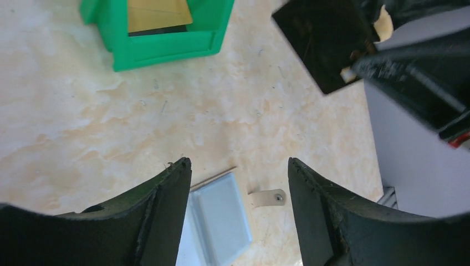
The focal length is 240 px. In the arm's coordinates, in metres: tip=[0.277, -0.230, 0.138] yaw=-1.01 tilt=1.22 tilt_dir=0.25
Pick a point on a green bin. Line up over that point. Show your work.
Green bin: pixel (139, 51)
Where the gripper would land: (158, 173)
Error right in the image: about -0.044 m
Error up in the image: about 0.100 m
Image right, in the arm's axes = (cos(yaw), sin(yaw)) = (cos(-1.01), sin(-1.01)) = (0.532, -0.847)
Image up, in the arm's axes = (-sin(yaw), cos(yaw)) = (0.847, 0.532)
Move = error right * image right + error up * image up = -0.044 * (0.532, -0.847) + 0.100 * (0.847, 0.532) = (0.061, 0.090) m
Target = tip + move = (0.277, -0.230) + (0.061, 0.090) = (0.338, -0.140) m
Distance to move = sqrt(0.061^2 + 0.090^2) = 0.109 m
Lined up to begin with (within 0.02 m)? 0.109 >= 0.02, so no
